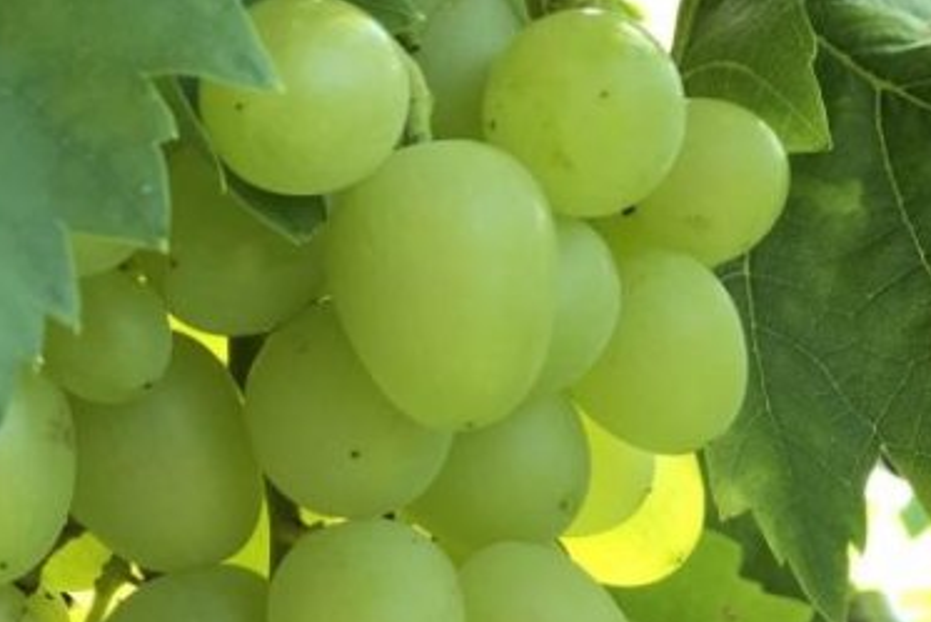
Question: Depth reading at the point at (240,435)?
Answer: approximately 0.303 m

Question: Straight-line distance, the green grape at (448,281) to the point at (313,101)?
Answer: approximately 0.018 m

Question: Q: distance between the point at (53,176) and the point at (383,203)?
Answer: approximately 0.033 m

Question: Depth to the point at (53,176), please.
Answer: approximately 0.265 m

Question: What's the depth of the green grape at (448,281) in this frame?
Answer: approximately 0.284 m

